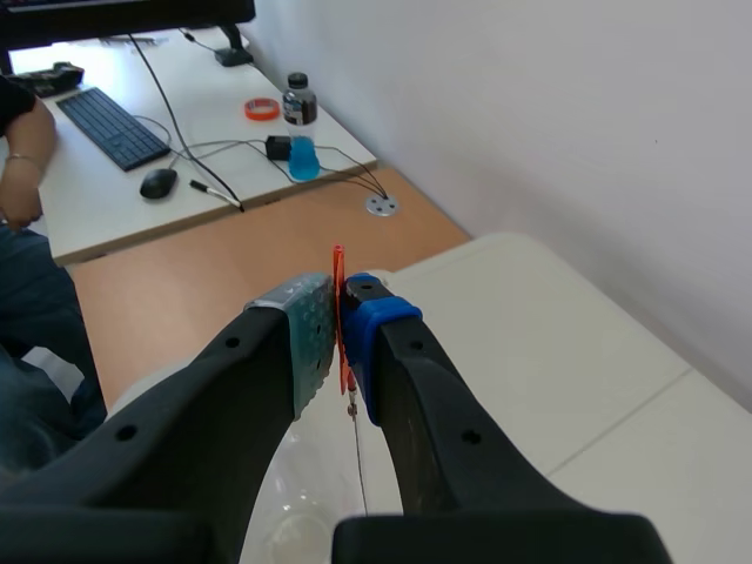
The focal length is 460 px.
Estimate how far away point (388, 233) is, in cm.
94.0
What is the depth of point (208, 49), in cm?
148.3
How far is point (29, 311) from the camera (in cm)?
104.1
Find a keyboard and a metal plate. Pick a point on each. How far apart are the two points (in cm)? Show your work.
Keyboard: pixel (126, 141), depth ≈ 107.1 cm
Metal plate: pixel (380, 206), depth ≈ 99.5 cm
Difference in the image plane ≈ 62.0 cm
Depth difference = 107.1 - 99.5 = 7.6 cm
Total distance = √(difference in the image plane² + depth difference²) = √(62.0² + 7.6²) = 62.5 cm
